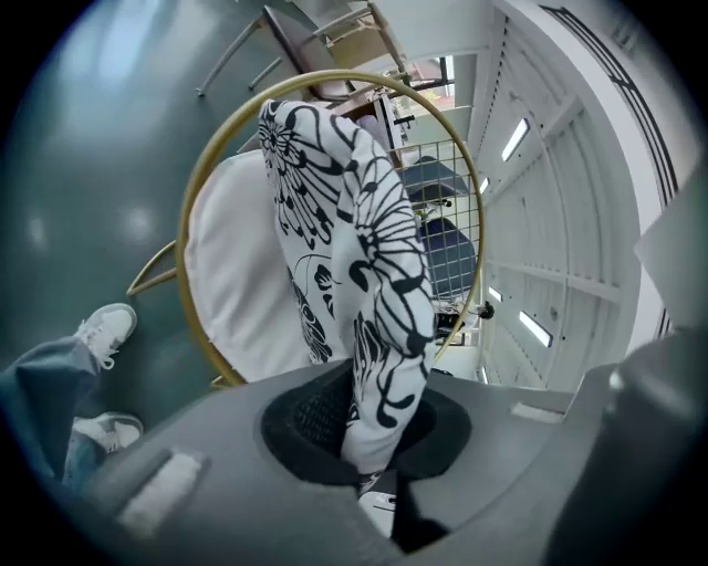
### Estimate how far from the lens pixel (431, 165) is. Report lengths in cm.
Close to 78.9 cm.

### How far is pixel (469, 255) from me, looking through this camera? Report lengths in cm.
Roughly 76.1 cm from the viewpoint.

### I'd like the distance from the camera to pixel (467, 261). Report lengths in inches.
Close to 30.3 in.

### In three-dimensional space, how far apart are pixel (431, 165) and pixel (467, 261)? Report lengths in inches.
22.7 in or so.

